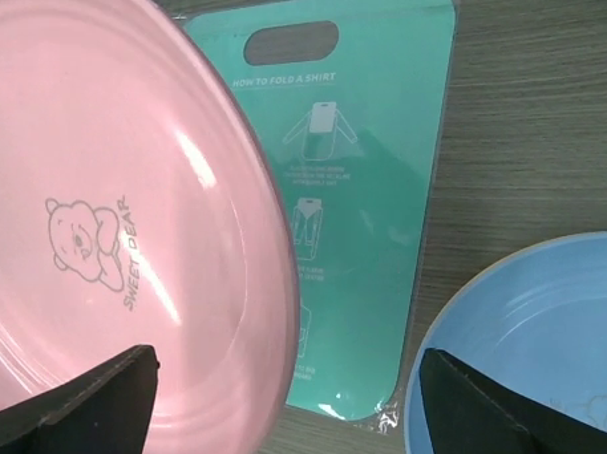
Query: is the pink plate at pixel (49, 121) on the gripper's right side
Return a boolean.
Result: False
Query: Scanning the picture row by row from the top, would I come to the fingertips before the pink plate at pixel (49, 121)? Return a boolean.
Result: False
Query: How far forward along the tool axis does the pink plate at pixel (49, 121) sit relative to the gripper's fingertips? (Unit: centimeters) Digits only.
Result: 8.1
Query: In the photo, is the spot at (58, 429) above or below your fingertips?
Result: Below
